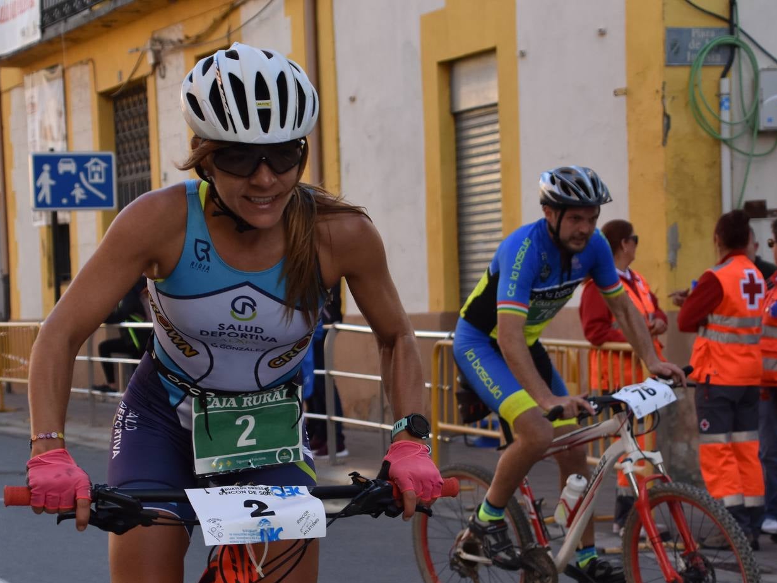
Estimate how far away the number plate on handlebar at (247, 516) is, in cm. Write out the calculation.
Opposite edges: (197, 518), (325, 510)
Real span ≈ 24.6 cm
Span in pixels = √((325 − 197)² + (518 − 510)²) = 128 px
Focal length ≈ 1590 px
Depth = focal length × real span / span in pixels = 1590 × 24.6 / 128 = 305.6 cm
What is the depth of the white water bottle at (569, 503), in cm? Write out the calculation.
Opposite edges: (581, 475), (557, 524)
Real span ≈ 23.6 cm
Span in pixels = √((581 − 557)² + (524 − 475)²) = 55 px
Depth = focal length × real span / span in pixels = 1590 × 23.6 / 55 = 682.3 cm
